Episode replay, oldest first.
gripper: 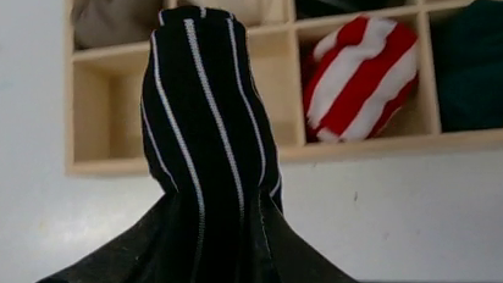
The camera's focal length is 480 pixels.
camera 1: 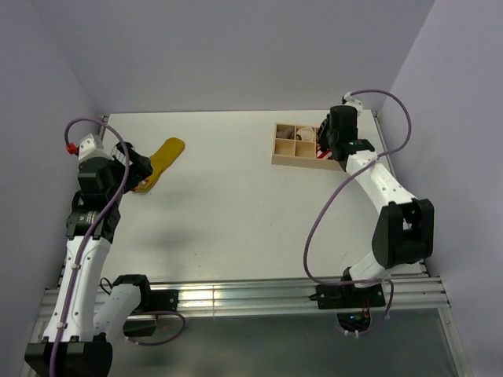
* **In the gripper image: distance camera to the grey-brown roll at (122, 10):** 12.8 inches
